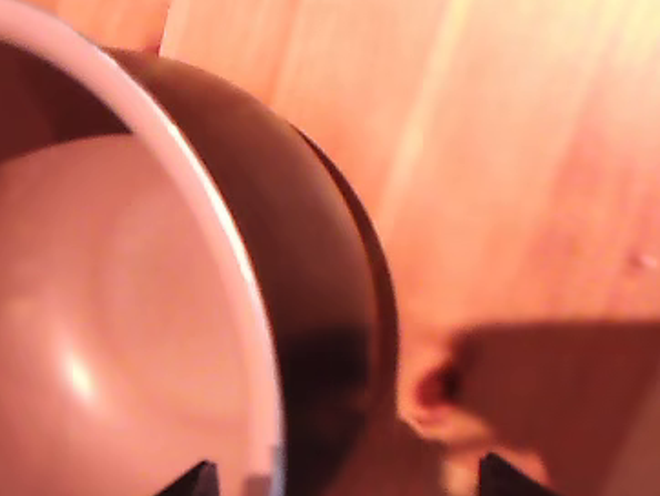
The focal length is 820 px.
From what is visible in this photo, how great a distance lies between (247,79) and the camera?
27.9 cm

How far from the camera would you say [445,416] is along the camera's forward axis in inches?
10.42

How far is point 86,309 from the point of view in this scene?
0.302 metres

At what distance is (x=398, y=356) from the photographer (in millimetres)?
269

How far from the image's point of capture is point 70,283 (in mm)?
300
